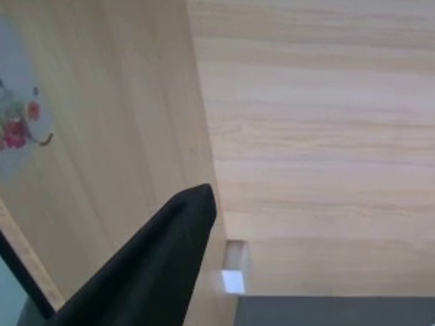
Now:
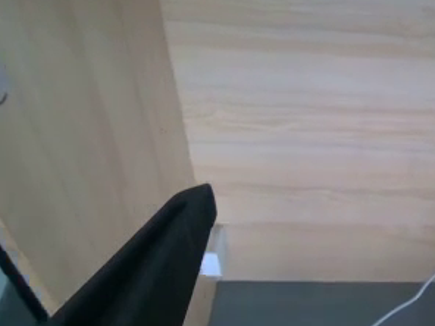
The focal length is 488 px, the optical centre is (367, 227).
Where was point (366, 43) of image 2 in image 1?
[402, 58]
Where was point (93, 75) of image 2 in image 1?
[130, 102]
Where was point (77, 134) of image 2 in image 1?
[115, 165]
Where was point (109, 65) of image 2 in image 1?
[144, 89]
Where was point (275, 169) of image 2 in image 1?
[303, 186]
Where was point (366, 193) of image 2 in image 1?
[395, 209]
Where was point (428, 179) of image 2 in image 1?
out of view
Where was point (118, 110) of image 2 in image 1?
[152, 136]
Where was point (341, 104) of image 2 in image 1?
[374, 121]
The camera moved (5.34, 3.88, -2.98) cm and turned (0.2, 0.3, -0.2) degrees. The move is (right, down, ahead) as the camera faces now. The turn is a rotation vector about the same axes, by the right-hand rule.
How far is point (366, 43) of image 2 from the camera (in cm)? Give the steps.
Same point in image 1: (402, 58)
Lens distortion: small
Corrected for the turn = (402, 58) rotated by (-0.2, -0.3, 0.2) degrees = (400, 60)
Disparity in x = 400 - 366 = 34 px
Pixels from centre = 400 - 367 = 33 px
Depth = (focal length * move right - pixels from centre * move ahead) / disparity = (488 * 5.34 - 33 * (-2.98)) / 34 = (2605.92 - (-98.34)) / 34 = 2704.26 / 34 = 79.5 cm
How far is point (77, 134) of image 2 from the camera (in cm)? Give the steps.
Same point in image 1: (115, 165)
Lens distortion: small
Corrected for the turn = (115, 165) rotated by (-0.2, -0.3, 0.2) degrees = (112, 166)
Disparity in x = 112 - 77 = 35 px
Pixels from centre = 112 - 367 = -255 px
Depth = (focal length * move right - pixels from centre * move ahead) / disparity = (488 * 5.34 - (-255) * (-2.98)) / 35 = (2605.92 - 759.9) / 35 = 1846.02 / 35 = 52.7 cm
